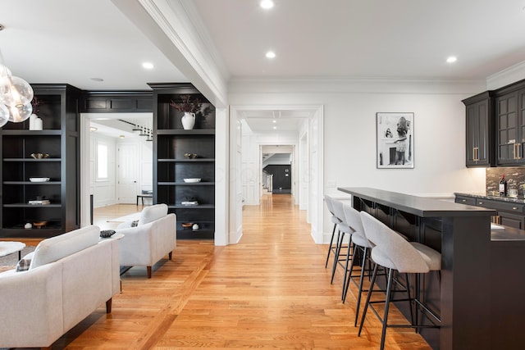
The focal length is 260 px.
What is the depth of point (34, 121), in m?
5.156
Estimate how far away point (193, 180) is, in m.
4.990
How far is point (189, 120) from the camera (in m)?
4.941
